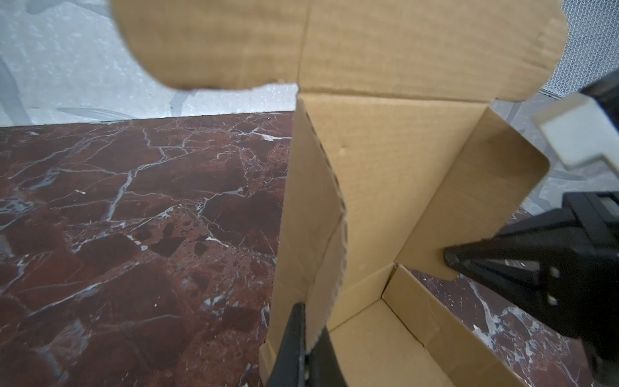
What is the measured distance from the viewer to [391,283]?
0.230 m

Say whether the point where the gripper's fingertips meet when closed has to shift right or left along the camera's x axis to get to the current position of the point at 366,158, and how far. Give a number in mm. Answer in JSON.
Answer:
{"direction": "right", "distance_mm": 24}

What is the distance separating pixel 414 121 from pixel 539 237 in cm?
12.5

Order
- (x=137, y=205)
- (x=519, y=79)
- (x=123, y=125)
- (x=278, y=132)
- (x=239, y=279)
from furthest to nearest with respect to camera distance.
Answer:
(x=278, y=132) > (x=123, y=125) > (x=137, y=205) > (x=239, y=279) > (x=519, y=79)

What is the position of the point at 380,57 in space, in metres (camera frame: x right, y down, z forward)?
(0.021, -0.036, 0.062)

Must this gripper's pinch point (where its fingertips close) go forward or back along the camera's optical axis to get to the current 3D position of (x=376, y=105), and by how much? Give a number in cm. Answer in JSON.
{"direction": "back", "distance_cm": 2.1}

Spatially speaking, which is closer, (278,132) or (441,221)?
(441,221)

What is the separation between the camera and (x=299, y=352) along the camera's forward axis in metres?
0.067

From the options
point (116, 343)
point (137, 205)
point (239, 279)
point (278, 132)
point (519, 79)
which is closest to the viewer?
point (519, 79)

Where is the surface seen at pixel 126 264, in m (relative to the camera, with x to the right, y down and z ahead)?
(-0.176, 0.066, 0.210)

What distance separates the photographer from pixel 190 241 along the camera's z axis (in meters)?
0.243

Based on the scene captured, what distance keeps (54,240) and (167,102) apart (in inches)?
11.67

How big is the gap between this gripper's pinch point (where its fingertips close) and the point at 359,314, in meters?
0.155

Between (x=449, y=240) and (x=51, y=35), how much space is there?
539 mm

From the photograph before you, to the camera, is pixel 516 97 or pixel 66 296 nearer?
pixel 516 97

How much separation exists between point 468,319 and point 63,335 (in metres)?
0.389

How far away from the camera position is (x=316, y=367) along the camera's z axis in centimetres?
6.2

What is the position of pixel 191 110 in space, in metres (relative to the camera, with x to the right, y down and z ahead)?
(-0.243, -0.158, 0.452)

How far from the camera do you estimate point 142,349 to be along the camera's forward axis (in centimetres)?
17.0

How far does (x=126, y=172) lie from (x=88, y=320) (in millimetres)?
180

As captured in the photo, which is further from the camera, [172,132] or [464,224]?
[172,132]

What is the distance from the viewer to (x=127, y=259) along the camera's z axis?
0.700 feet

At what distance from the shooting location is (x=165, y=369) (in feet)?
0.540

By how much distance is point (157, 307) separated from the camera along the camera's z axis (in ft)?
0.627

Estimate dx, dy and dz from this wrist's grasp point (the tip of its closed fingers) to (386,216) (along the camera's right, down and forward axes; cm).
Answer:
(5.2, -3.5, 4.9)

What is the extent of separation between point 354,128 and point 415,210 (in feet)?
0.397

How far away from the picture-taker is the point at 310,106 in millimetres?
60
